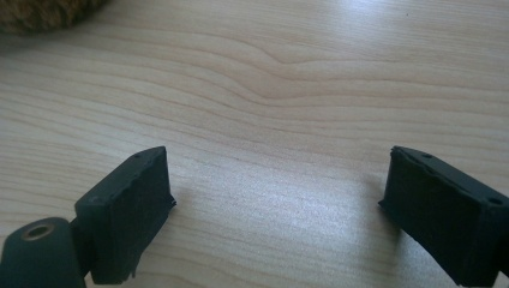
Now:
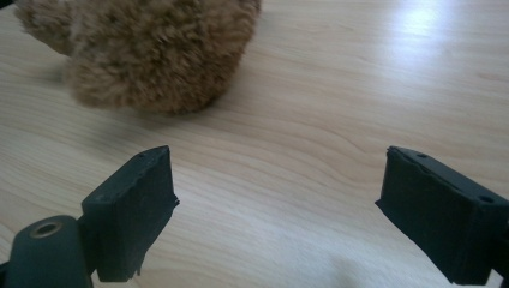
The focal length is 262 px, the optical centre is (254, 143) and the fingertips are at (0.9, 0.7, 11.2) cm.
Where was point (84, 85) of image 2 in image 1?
out of view
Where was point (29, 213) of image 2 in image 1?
out of view
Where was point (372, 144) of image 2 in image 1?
[293, 53]
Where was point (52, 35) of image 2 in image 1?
out of view
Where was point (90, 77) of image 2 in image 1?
out of view
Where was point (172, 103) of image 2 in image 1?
[14, 11]
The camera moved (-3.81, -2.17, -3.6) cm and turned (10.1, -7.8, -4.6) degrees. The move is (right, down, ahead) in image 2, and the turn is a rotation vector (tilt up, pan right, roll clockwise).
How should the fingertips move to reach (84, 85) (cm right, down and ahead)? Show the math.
In image 1: out of view, so can't triangulate
Estimated depth: about 16.9 cm
Right of the camera = (x - centre x) * depth / focal length = (84 - 254) * 16.9 / 262 = -11.0 cm
Down from the camera = (y - centre y) * depth / focal length = (85 - 143) * 16.9 / 262 = -3.7 cm
Offset = (right, down, depth) - fingertips = (-11.0, -3.7, 16.9) - (0.9, 0.7, 11.2) = (-11.9, -4.4, 5.7) cm
Would the fingertips close on that exact spot? no
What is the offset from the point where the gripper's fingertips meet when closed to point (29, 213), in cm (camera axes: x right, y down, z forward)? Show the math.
In image 1: out of view, so can't triangulate
Estimated depth: about 17.5 cm
Right of the camera: about -15.2 cm
Down from the camera: about 4.7 cm
Offset = (right, down, depth) - fingertips = (-15.2, 4.7, 17.5) - (0.9, 0.7, 11.2) = (-16.1, 4.0, 6.3) cm
Would the fingertips close on that exact spot? no
